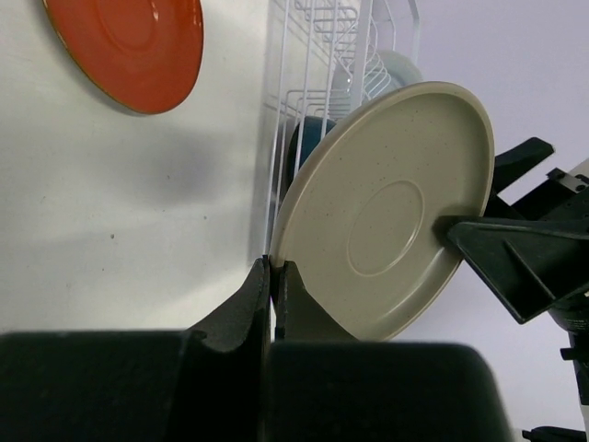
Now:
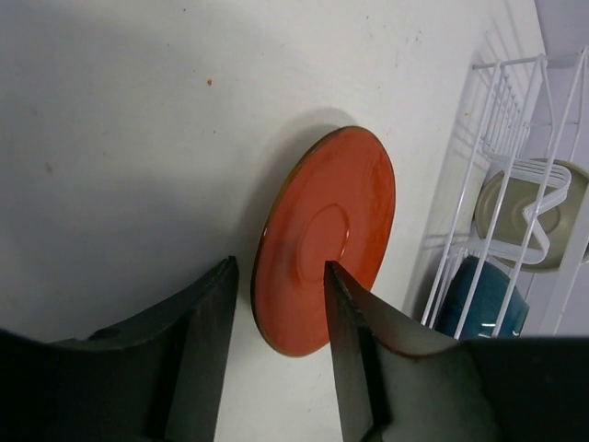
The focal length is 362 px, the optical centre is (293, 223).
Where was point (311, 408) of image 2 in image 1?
[165, 208]
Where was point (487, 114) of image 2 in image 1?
out of view
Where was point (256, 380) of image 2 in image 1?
[86, 133]
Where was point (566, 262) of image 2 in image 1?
[357, 68]
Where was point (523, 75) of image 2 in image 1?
out of view
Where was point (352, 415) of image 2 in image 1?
on the gripper
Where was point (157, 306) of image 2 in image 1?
on the gripper
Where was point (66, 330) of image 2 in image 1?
out of view
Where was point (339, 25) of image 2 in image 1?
out of view
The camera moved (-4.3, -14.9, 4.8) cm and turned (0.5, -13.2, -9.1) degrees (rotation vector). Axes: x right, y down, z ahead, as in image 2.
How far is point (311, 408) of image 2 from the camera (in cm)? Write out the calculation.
In image 1: (165, 208)
Lens distortion: small
With the camera's turn undone = (165, 208) rotated by (-0.5, 13.2, 9.1) degrees = (256, 199)
Disparity in y = 199 - 408 = -209 px
Pixels from centre = 199 - 223 = -24 px
Depth = (focal length * move down - pixels from centre * move ahead) / disparity = (362 * (-14.9) - (-24) * 4.8) / (-209) = (-5393.8 - (-115.2)) / (-209) = -5278.6 / (-209) = 25.3 cm
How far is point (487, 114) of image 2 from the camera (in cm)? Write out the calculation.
In image 1: out of view, so can't triangulate
Estimated depth ~ 38.2 cm
